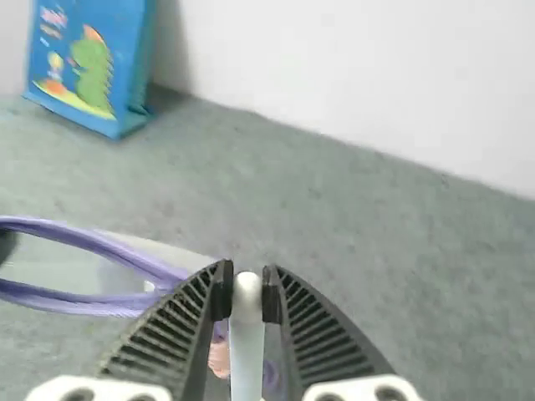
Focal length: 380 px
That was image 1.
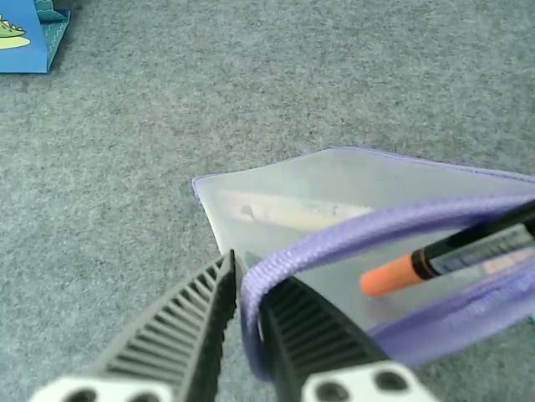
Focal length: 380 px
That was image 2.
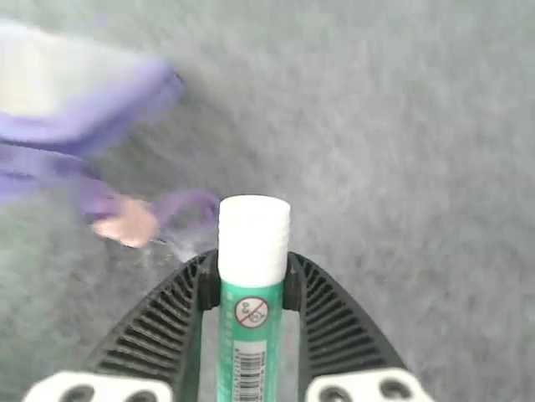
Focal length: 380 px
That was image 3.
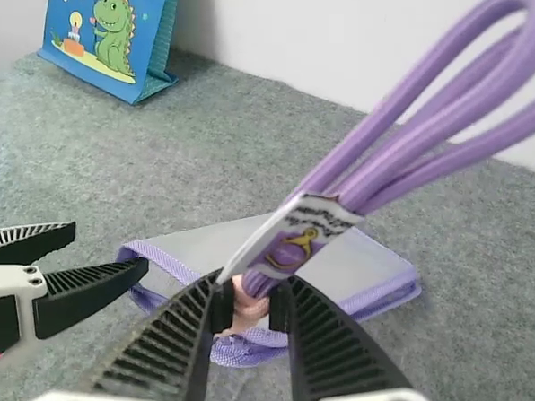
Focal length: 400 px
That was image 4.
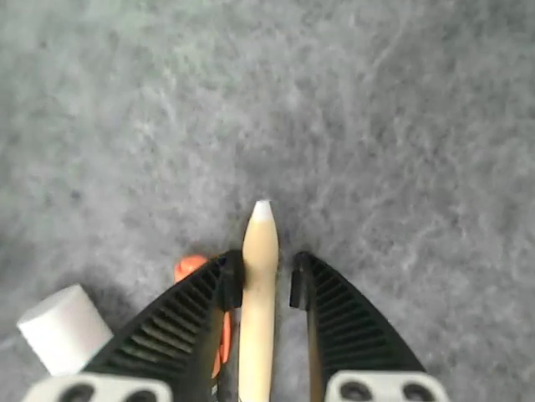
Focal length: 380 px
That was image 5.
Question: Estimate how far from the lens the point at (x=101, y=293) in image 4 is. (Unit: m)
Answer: 0.211 m

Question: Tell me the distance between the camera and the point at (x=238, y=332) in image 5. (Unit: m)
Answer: 0.129 m

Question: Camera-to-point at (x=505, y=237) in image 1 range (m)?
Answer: 0.406 m

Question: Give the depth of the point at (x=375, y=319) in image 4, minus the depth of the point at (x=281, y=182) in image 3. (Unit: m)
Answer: 0.075 m

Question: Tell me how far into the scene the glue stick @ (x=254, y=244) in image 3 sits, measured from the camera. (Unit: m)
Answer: 0.113 m

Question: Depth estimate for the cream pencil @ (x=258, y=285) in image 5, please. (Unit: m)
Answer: 0.117 m

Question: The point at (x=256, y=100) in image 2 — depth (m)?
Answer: 0.338 m

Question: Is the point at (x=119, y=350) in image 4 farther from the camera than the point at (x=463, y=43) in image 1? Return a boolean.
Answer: false

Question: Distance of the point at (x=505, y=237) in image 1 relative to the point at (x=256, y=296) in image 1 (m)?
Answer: 0.378 m

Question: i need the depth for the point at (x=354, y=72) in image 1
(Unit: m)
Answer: 0.457 m

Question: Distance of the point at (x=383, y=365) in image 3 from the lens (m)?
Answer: 0.083 m

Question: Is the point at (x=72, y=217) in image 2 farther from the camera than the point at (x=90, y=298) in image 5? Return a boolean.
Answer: true

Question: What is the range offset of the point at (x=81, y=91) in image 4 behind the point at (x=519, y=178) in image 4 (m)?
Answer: 0.128 m

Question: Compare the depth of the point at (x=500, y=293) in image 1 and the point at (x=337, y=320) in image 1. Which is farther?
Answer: the point at (x=500, y=293) in image 1

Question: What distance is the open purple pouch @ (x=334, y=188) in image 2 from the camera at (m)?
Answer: 0.278 m

